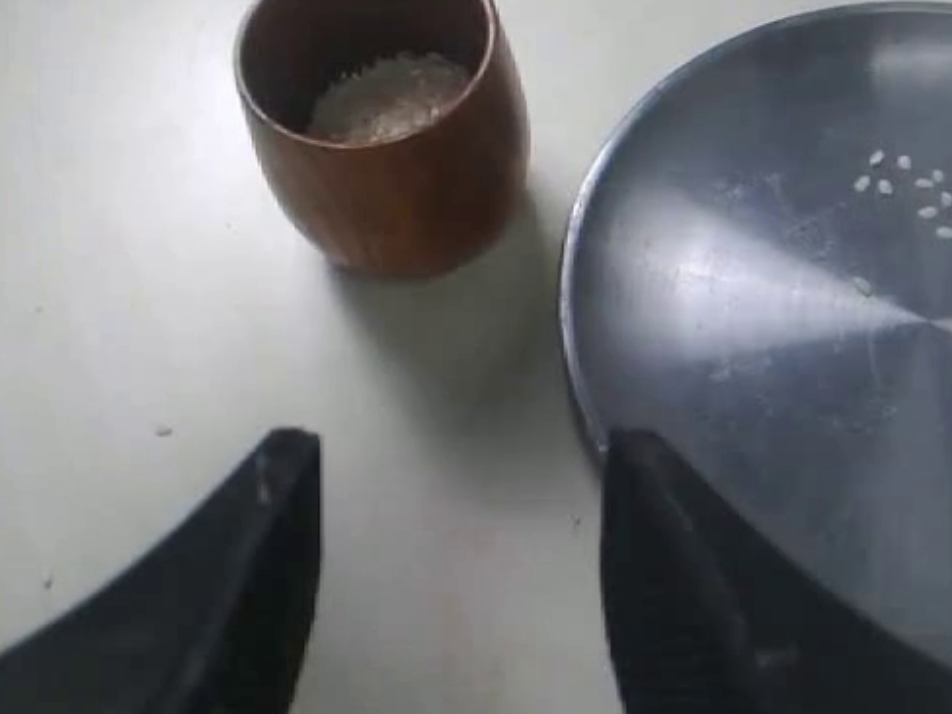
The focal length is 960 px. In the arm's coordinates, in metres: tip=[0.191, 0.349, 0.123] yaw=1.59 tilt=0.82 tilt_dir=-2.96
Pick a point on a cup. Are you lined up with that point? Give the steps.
Cup: at (381, 106)
Spot straight below the gripper: (545, 605)
Error right in the image ≈ -0.042 m
Error up in the image ≈ 0.129 m
Image right, in the arm's axes = (cos(yaw), sin(yaw)) = (cos(1.59), sin(1.59)) = (-0.019, 1.000)
Image up, in the arm's axes = (-sin(yaw), cos(yaw)) = (-1.000, -0.019)
Move = error right × image right + error up × image up = -0.042 × (-0.019, 1.000) + 0.129 × (-1.000, -0.019) = (-0.128, -0.044) m
Goal = tip + move = (0.191, 0.349) + (-0.128, -0.044) = (0.063, 0.305) m
Length of the move = √((-0.128)² + (-0.044)²) = 0.135 m
Lined up (within 0.02 m)? 0.135 ≥ 0.02, so no
